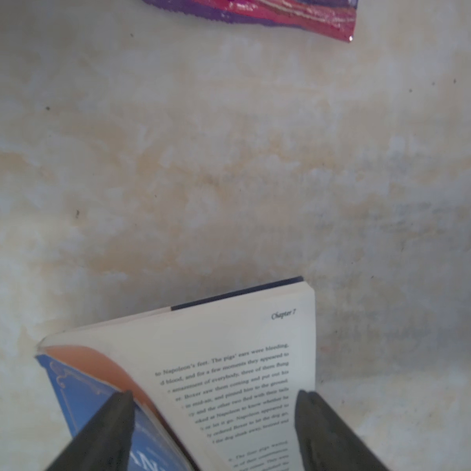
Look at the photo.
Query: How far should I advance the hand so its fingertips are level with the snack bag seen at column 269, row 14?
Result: around 119 mm
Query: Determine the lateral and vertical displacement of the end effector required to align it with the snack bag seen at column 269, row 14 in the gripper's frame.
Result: right: 36 mm / up: 128 mm
